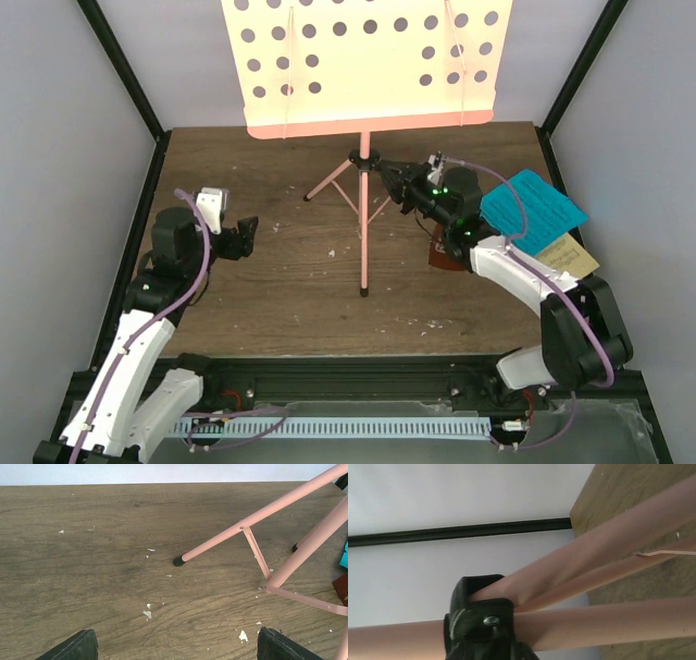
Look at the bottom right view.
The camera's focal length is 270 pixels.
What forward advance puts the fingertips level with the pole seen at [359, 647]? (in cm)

About 1.5 centimetres.

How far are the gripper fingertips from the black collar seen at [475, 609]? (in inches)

About 0.7 inches.

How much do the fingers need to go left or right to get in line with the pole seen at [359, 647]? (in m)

Left 0.057 metres.

